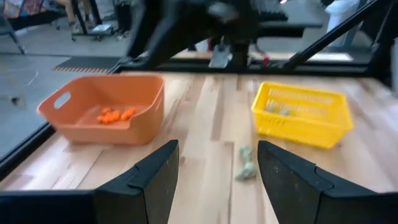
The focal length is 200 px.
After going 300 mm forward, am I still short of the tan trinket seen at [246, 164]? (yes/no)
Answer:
no
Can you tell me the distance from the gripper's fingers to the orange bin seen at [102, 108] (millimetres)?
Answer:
420 mm
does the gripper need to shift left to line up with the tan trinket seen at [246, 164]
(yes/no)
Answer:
no
